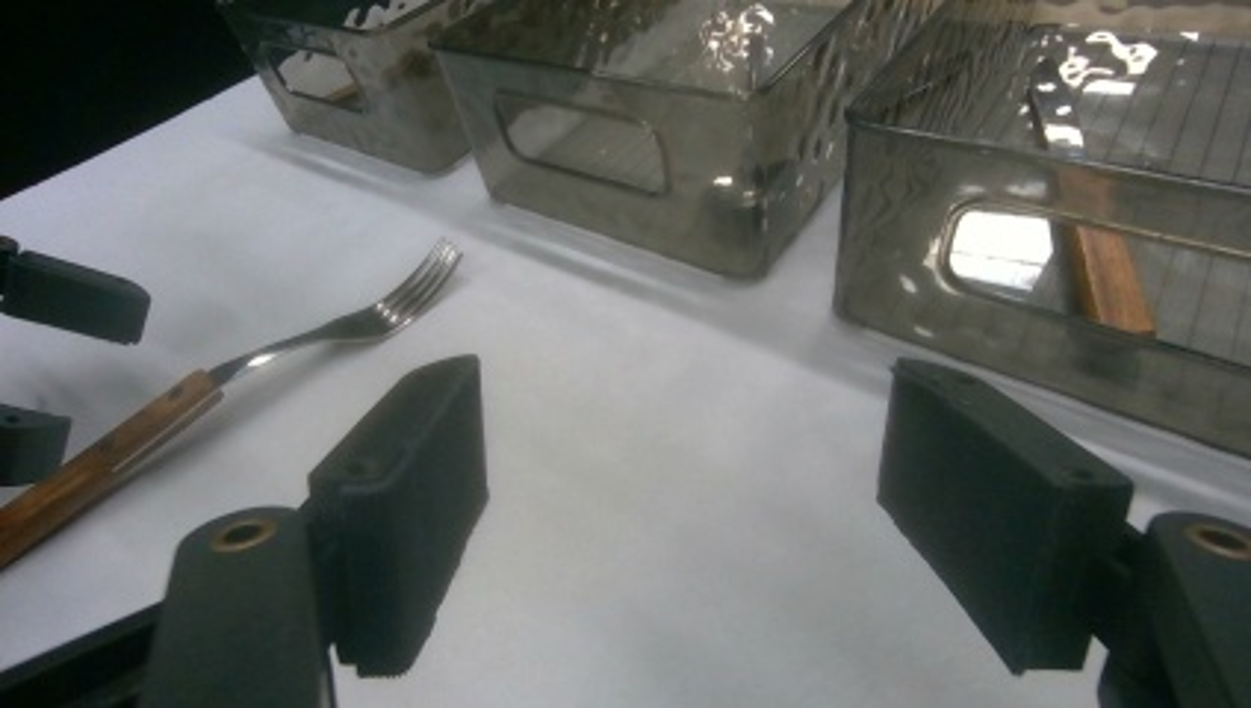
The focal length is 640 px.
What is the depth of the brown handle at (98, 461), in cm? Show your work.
Real span ≈ 1.7 cm
Edge pixels: (88, 446), (117, 487)
Span in the image = √((117 - 88)² + (487 - 446)²) = 50 px
Depth = focal length · real span / span in the image = 640 · 1.7 / 50 = 21.8 cm
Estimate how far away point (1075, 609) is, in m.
0.069
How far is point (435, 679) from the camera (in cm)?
16.5
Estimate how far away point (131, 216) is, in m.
0.360
